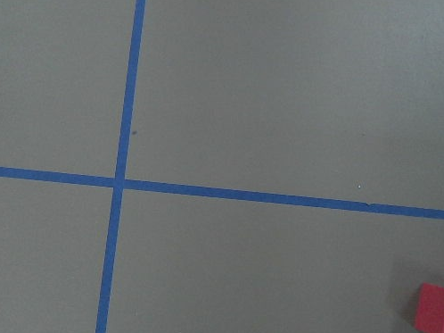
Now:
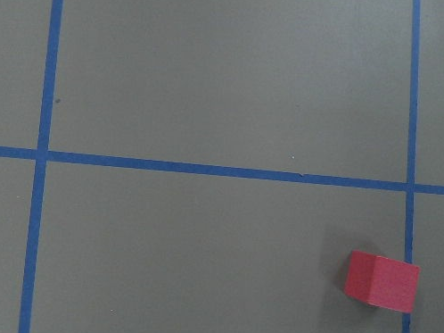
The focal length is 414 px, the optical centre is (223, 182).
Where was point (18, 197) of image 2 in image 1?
[96, 223]
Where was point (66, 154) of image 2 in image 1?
[141, 182]
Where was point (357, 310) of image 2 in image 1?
out of view
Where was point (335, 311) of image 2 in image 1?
out of view
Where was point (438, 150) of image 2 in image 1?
out of view
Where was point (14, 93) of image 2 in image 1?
[96, 125]
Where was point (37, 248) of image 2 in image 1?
[113, 271]
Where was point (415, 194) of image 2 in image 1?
out of view
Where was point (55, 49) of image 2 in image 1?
[133, 85]
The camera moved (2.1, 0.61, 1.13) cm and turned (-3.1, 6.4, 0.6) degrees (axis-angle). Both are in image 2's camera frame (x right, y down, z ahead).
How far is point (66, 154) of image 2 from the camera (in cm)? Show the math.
In image 1: (141, 182)
Lens distortion: small
With the camera's turn undone = (141, 182) rotated by (3.1, -6.4, -0.6) degrees = (91, 160)
Parallax in x = 91 - 66 = 25 px
Pixels from centre = 91 - 223 = -132 px
Depth = (focal length * move right - pixels from centre * move ahead) / parallax = (414 * 2.1 - (-132) * 1.13) / 25 = (869.4 - (-149.16)) / 25 = 1018.56 / 25 = 40.7 cm
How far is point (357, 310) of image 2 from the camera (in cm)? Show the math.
In image 1: out of view, so can't triangulate
Estimated depth ~ 45.8 cm
